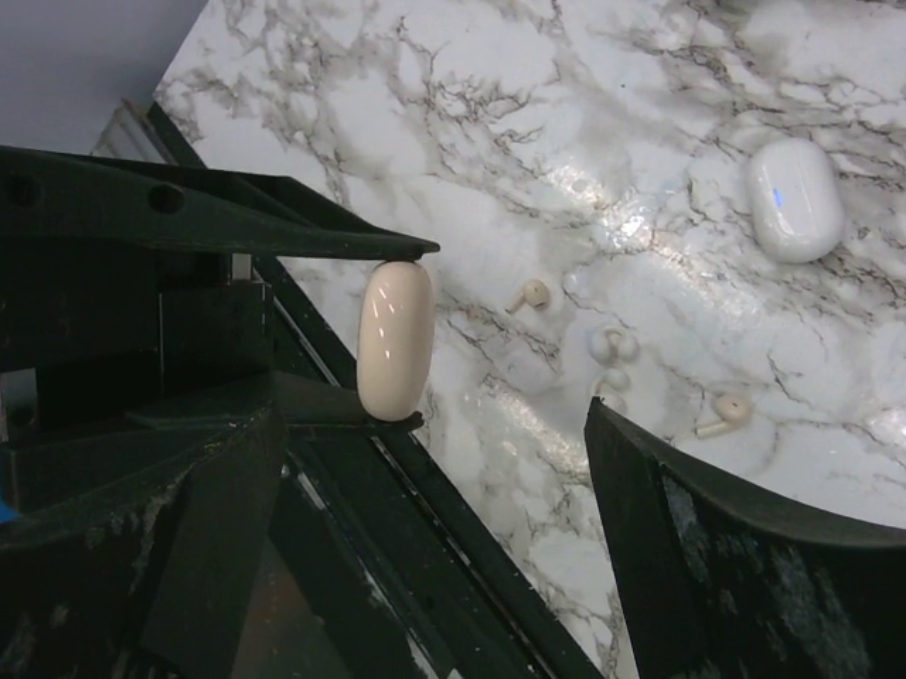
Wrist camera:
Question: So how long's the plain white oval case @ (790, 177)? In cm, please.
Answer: 6.7cm.

